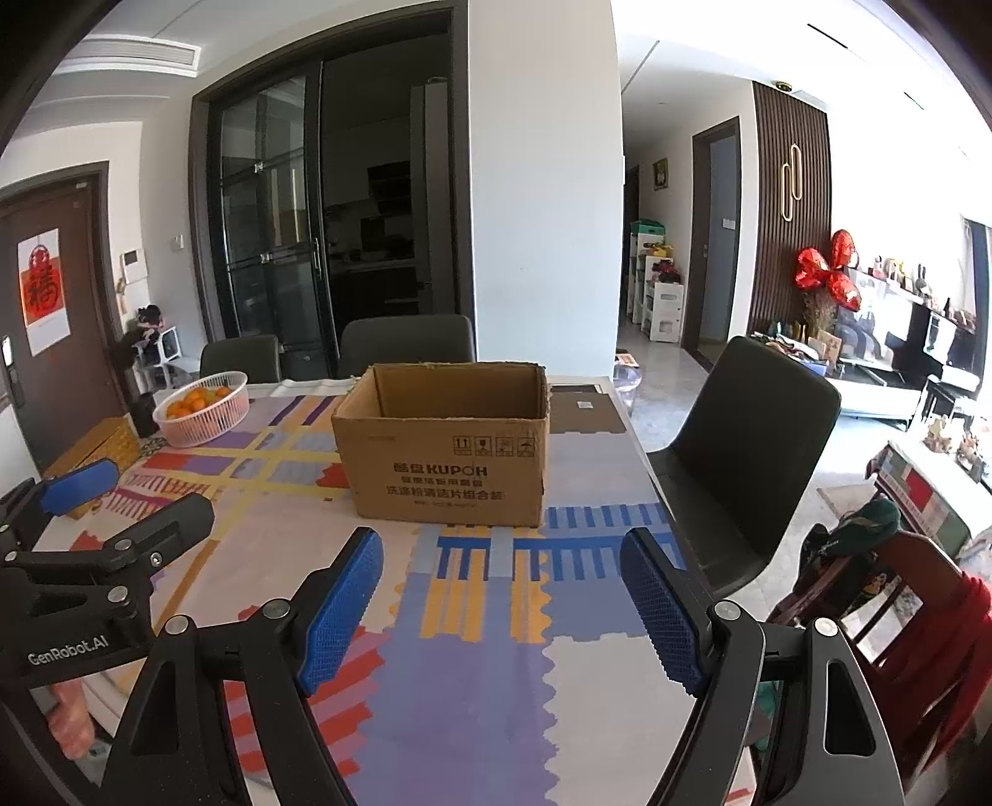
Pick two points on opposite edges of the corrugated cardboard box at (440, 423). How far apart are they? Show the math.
Actual span ~ 21.0 cm
Edges: (438, 523), (442, 363)
Span in the image = sqrt((442 - 438)**2 + (523 - 363)**2) = 160 px
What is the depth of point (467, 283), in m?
1.489
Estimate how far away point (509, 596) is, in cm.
36.3
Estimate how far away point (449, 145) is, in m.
1.286
